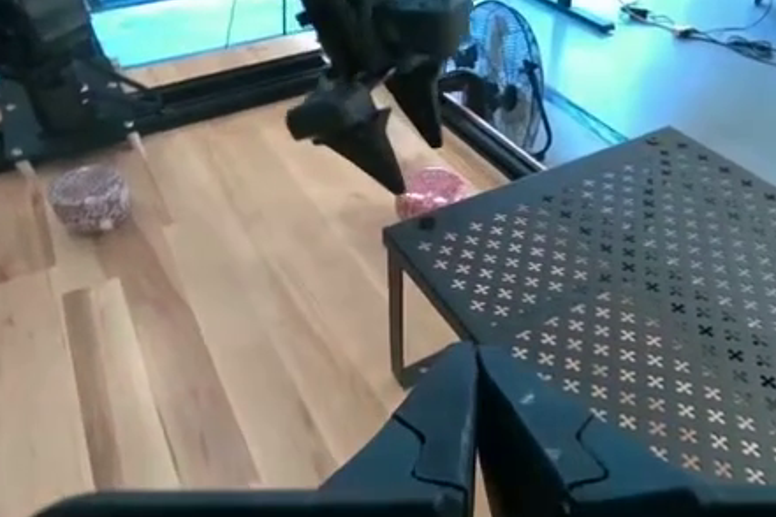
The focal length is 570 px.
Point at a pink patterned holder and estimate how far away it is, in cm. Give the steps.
Position in the image: (90, 196)
Opposite edges: (57, 216), (124, 183)
Apparent size = sqrt((124 - 57)**2 + (216 - 183)**2) = 75 px
True size ~ 6.2 cm
Distance = focal length * true size / apparent size = 570 * 6.2 / 75 = 47.1 cm
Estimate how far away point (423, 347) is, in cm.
41.7
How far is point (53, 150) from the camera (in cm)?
58.1
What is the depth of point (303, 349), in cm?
41.5
